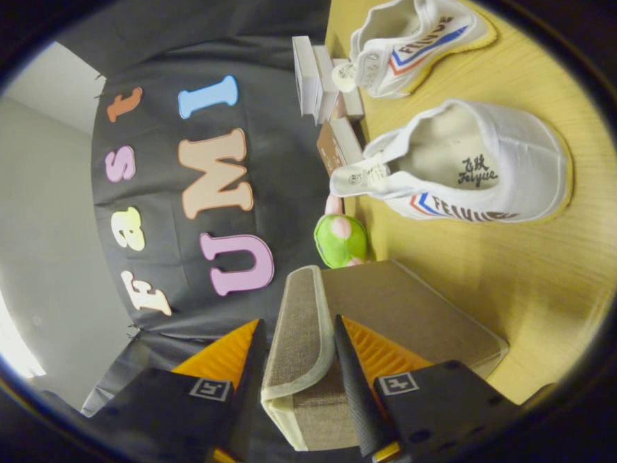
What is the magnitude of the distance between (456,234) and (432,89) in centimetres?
18.2

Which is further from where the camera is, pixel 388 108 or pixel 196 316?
pixel 196 316

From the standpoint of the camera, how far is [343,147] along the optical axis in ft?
1.300

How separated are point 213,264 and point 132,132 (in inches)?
31.03

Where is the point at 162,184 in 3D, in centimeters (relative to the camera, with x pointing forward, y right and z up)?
(76.9, -58.5, 22.1)

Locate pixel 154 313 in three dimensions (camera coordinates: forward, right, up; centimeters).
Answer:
(90.6, -78.1, -48.0)

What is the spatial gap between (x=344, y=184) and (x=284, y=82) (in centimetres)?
76.8

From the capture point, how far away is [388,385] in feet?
0.200

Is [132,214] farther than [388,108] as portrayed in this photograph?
Yes

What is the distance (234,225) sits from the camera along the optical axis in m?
0.833

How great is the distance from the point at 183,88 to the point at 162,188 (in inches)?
20.06

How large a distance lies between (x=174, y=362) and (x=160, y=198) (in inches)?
34.49

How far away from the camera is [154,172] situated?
75.5cm

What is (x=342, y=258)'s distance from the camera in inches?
19.06

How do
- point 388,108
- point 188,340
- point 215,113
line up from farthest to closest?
point 188,340, point 215,113, point 388,108

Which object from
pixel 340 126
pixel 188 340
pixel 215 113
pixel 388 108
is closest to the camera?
pixel 388 108

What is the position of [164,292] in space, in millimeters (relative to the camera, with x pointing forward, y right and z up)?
(878, -666, -328)

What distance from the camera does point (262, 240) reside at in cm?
85.4

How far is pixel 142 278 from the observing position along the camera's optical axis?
2.809ft

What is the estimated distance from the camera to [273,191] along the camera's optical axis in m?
0.816

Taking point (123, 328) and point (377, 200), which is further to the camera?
point (123, 328)

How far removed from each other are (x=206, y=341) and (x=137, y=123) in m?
1.208

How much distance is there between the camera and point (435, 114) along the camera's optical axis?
0.165 m
